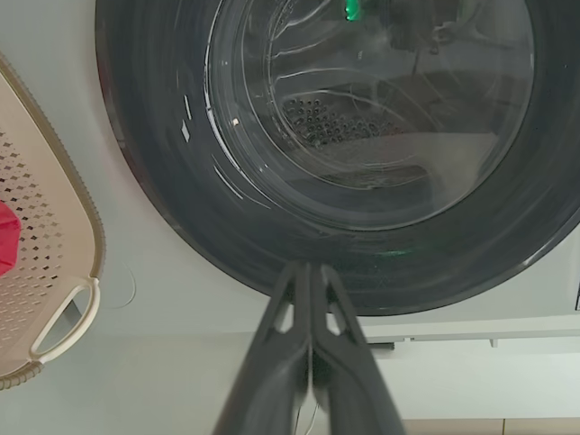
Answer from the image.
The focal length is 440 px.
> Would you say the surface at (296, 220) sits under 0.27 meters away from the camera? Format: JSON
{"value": false}
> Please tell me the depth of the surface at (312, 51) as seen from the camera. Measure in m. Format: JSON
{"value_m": 0.429}
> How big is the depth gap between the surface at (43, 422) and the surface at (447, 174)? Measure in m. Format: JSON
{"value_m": 0.140}
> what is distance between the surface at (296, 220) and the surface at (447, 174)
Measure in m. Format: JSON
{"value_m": 0.157}
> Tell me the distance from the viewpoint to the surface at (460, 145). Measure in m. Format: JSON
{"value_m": 0.423}
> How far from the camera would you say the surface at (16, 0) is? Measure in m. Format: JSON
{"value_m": 0.405}
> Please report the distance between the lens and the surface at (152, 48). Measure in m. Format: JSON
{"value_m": 0.381}
